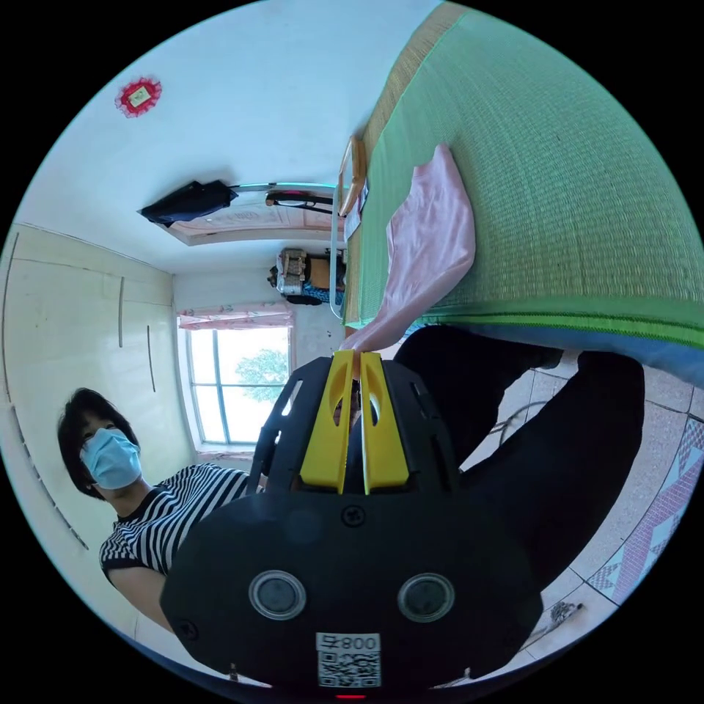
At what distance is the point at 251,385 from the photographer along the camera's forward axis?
453.4 cm

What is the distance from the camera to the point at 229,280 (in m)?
3.740

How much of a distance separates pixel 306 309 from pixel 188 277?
2926 millimetres

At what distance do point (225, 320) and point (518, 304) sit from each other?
4.908 metres

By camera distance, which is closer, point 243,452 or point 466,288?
point 466,288

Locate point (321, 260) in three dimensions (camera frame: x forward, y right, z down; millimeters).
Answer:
(3379, -612, -1733)

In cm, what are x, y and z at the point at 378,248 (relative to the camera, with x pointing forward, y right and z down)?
(84.6, 9.8, -49.6)

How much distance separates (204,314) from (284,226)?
2705 millimetres

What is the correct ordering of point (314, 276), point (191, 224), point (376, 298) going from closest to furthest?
point (376, 298) < point (191, 224) < point (314, 276)

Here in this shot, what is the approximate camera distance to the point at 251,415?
4.664m

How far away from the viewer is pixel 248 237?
2.581 meters

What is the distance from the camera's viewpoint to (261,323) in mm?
4094

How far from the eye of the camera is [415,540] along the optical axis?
4.0 centimetres

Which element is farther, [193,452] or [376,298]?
[193,452]

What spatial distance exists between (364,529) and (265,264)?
4467 mm

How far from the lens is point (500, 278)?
24.9 centimetres

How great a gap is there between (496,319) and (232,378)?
5.255 m

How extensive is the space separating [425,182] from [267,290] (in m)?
4.189

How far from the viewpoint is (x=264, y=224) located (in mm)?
2394

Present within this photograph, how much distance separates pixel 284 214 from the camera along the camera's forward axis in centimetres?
213.2

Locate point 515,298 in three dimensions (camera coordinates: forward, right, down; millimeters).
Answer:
(228, 220, -83)

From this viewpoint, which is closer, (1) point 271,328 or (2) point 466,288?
(2) point 466,288

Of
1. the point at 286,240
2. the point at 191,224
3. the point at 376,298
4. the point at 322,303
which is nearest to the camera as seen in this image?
the point at 376,298
